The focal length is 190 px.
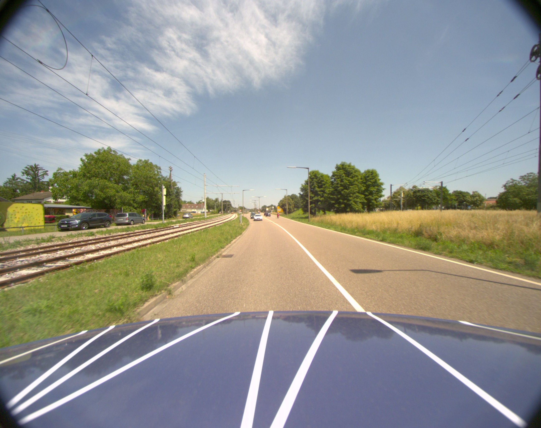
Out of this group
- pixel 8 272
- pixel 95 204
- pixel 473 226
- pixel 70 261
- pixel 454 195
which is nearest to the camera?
pixel 8 272

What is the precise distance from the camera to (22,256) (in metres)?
7.92

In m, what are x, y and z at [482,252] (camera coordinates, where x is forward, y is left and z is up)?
(6.18, -6.85, -1.19)

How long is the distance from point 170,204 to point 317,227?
33.7 metres

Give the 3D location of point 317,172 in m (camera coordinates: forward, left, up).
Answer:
(41.92, -10.11, 9.68)

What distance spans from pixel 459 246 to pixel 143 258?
36.9ft

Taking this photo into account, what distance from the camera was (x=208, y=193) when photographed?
140 ft

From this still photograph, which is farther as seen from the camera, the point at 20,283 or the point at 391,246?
the point at 391,246

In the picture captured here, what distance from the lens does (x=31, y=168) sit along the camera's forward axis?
7717cm

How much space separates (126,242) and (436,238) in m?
15.4

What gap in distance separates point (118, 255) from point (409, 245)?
12.2 meters

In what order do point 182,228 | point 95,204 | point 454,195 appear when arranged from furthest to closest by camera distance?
point 454,195 → point 95,204 → point 182,228

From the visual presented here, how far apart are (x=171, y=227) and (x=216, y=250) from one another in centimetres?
1664

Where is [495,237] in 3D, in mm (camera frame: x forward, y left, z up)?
(6338, -7461, -715)

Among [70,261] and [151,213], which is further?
[151,213]

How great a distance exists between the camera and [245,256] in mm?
7597

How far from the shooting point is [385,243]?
9.42 meters

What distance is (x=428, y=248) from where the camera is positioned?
7.14 metres

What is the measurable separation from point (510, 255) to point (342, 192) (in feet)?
101

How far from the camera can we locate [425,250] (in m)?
7.03

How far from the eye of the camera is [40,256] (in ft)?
24.0

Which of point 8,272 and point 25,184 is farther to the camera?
point 25,184

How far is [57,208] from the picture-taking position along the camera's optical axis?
36.1 meters
